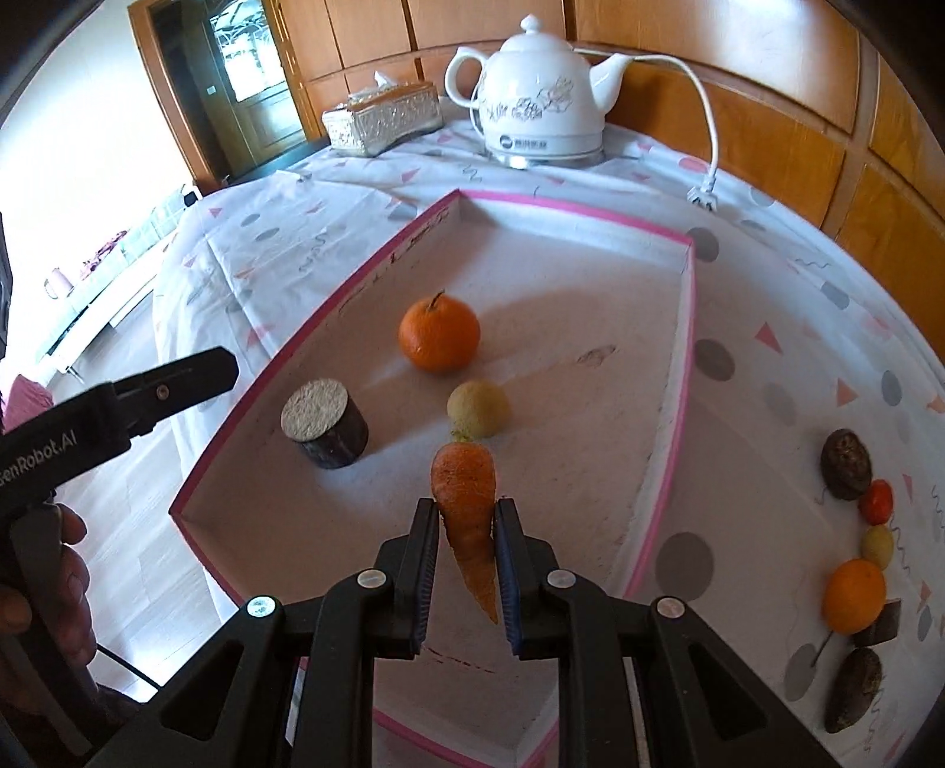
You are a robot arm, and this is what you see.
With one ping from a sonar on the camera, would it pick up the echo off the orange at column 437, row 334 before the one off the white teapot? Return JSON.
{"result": "yes"}
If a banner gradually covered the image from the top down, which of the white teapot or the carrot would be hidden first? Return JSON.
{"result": "the white teapot"}
